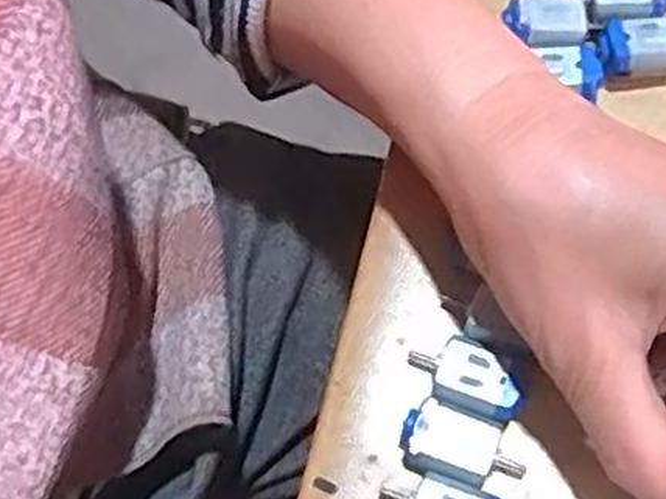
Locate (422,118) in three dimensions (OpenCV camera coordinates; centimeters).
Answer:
(2.5, -3.5, 25.3)

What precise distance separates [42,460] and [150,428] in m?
0.083

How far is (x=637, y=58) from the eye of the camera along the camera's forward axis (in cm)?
30.3

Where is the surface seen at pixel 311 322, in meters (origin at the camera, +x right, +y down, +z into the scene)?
(-0.007, 0.032, 0.420)

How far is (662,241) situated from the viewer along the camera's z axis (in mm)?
218

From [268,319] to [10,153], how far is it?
0.560 ft

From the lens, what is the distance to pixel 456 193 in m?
0.246

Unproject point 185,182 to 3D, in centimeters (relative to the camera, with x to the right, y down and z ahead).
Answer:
(-6.1, -2.9, 42.0)

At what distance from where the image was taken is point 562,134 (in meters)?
0.235

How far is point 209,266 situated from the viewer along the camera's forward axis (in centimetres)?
39.8

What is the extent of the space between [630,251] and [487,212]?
1.47 inches

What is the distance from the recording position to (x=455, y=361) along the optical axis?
0.905 feet

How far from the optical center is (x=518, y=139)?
23.5cm

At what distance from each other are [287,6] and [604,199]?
0.124 metres

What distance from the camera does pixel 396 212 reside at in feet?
0.998

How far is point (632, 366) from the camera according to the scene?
0.754 ft
